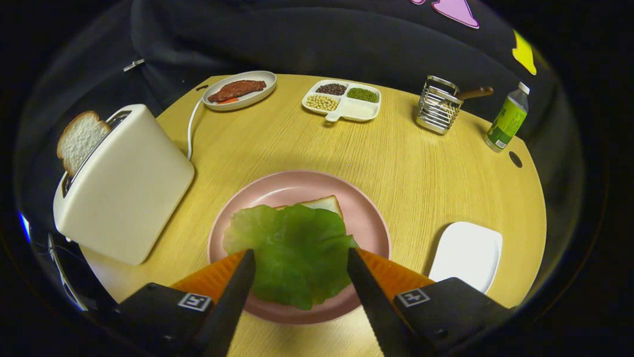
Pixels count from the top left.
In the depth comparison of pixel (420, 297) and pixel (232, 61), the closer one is pixel (420, 297).
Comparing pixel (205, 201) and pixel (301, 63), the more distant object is pixel (301, 63).
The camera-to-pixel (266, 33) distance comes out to 42.6 cm.
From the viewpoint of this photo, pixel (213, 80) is 56.8 cm away.
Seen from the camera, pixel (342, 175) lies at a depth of 28.7 cm.
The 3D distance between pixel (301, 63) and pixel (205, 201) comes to 54.3 cm.
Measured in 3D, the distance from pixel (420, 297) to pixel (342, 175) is 23.3 cm.
